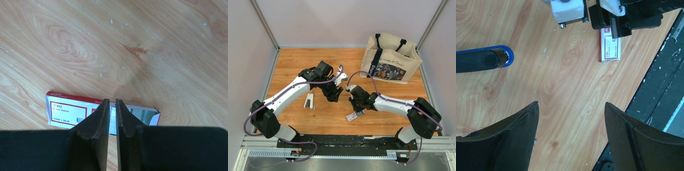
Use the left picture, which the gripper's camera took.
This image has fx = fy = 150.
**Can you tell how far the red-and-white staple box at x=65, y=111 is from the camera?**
Roughly 17.0 centimetres.

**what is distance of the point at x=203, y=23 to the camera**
Close to 13.4 centimetres.

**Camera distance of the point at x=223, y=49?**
Roughly 14.0 centimetres.

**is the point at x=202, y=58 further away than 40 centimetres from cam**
No

